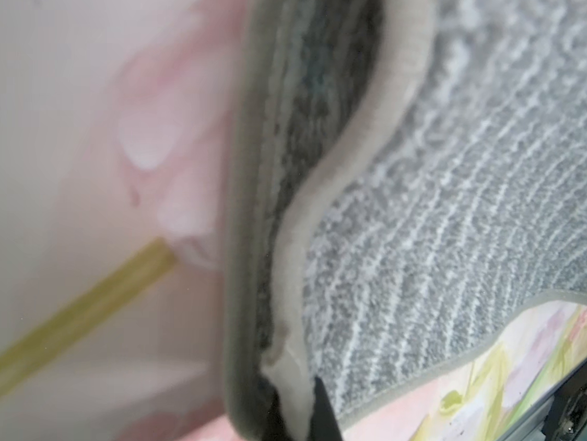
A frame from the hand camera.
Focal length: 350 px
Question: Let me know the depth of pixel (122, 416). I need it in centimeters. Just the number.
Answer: 8.2

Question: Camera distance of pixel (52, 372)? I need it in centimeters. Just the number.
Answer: 6.9

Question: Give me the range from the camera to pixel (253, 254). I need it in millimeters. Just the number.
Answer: 81

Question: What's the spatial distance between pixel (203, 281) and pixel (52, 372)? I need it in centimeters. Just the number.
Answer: 3.1

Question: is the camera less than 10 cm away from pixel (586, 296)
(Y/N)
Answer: N

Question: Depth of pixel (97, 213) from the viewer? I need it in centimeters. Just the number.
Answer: 6.2

